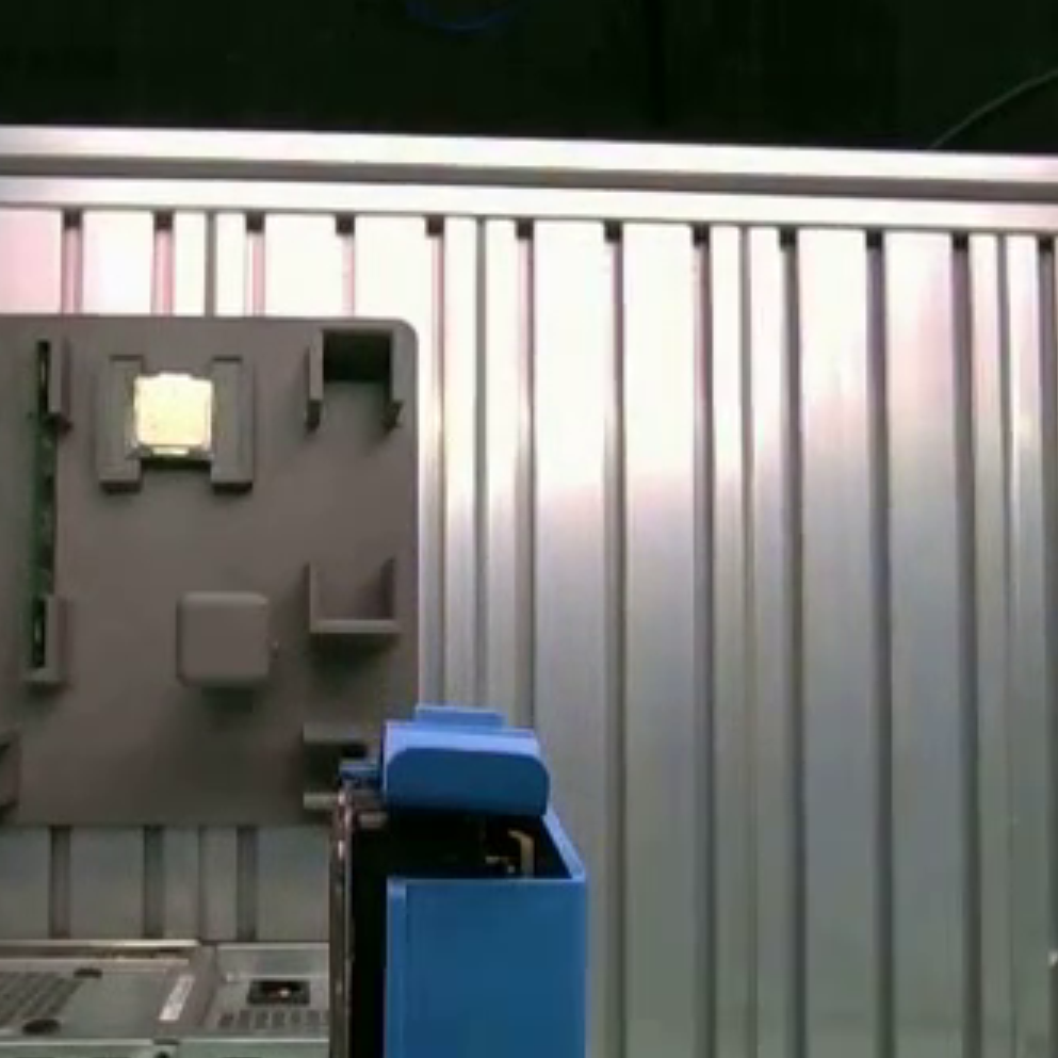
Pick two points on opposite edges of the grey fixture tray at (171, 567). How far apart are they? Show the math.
Actual size ≈ 21.4 cm
Edges: (167, 318), (167, 823)
Apparent size = 823 - 318 = 505 px
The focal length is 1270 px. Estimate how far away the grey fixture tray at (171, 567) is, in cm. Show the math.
Depth = focal length · actual size / apparent size = 1270 · 21.4 / 505 = 53.8 cm
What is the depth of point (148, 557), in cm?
53.6
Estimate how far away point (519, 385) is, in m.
0.56
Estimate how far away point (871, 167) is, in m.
0.56
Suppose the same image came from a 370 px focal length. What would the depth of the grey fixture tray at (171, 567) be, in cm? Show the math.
Depth = focal length · actual size / apparent size = 370 · 21.4 / 505 = 15.7 cm
